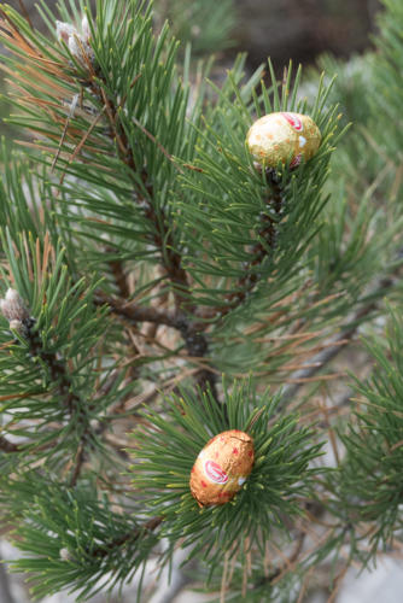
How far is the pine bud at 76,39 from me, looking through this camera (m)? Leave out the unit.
0.372
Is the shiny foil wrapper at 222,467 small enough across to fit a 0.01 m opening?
No.
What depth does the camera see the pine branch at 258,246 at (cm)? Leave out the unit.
42.5
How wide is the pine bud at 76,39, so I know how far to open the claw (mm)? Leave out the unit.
12
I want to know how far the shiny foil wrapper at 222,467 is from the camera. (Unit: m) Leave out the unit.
0.371
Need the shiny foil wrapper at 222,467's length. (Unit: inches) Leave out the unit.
1.5
